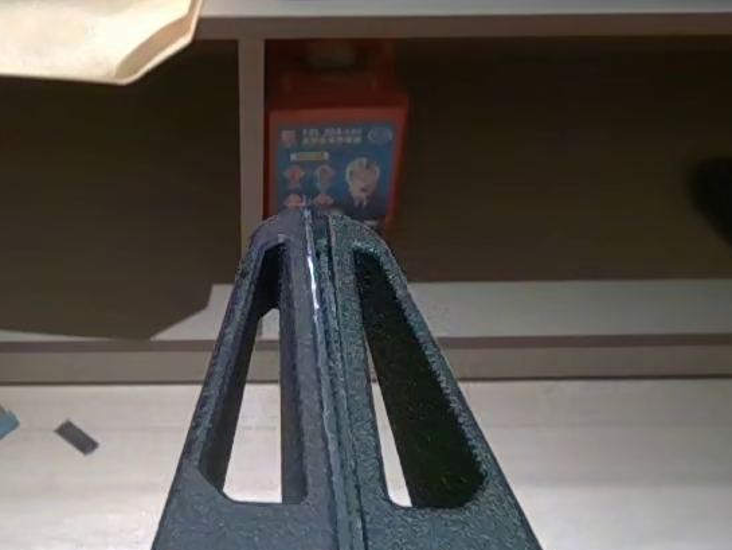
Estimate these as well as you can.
lens-to-spot at [22, 171] distance: 38.5 in
camera depth of the spot at [560, 97]: 45.3 in
lens-to-spot at [654, 468] distance: 35.2 in
the spot at [147, 110] distance to camera: 41.8 in
farther from lens, the spot at [507, 151] or the spot at [159, 343]: the spot at [507, 151]
the spot at [625, 58] depth estimate: 47.6 in
